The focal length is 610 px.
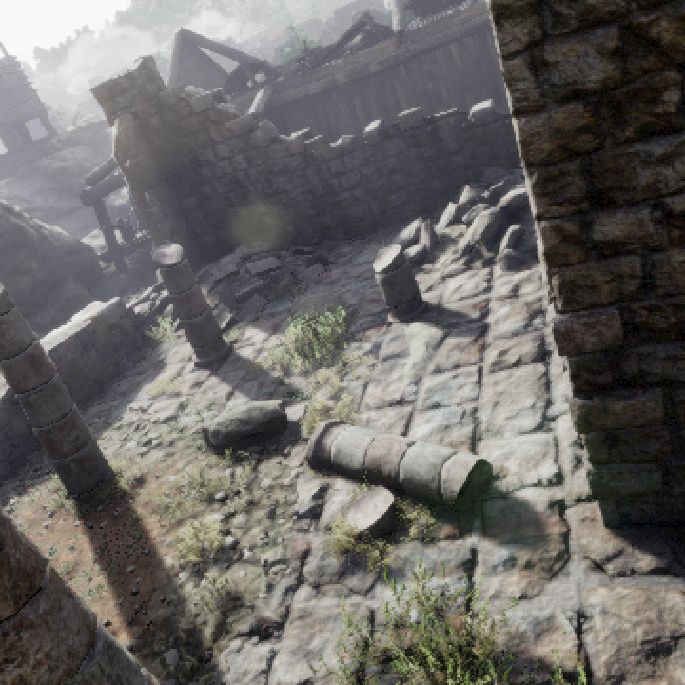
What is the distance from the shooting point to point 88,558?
7.20 m

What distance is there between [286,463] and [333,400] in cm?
125

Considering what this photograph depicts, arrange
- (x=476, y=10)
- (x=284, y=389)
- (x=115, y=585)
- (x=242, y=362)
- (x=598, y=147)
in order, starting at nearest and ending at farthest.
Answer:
1. (x=598, y=147)
2. (x=115, y=585)
3. (x=284, y=389)
4. (x=242, y=362)
5. (x=476, y=10)

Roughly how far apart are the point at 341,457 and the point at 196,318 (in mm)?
5008

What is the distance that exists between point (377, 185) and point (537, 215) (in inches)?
427

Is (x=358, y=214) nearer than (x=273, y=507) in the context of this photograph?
No

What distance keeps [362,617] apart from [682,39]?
486cm

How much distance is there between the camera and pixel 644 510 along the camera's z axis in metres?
5.16

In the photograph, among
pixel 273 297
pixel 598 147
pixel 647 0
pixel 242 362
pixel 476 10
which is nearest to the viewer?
pixel 647 0

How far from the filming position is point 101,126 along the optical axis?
35.9 metres

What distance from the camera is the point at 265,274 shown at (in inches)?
533

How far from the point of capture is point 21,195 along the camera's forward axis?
33236 mm

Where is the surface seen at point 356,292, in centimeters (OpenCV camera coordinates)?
(25, -103, 1182)

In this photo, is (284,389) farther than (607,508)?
Yes

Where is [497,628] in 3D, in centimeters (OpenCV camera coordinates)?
(114, 211, 484)

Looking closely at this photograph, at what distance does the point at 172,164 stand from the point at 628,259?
13.1 m

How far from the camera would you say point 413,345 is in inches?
357

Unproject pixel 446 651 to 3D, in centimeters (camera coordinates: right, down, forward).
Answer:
(78, 234, 496)

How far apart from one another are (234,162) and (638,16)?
500 inches

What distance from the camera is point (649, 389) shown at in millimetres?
4492

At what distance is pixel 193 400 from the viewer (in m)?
10.2

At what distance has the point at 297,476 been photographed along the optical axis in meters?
7.50
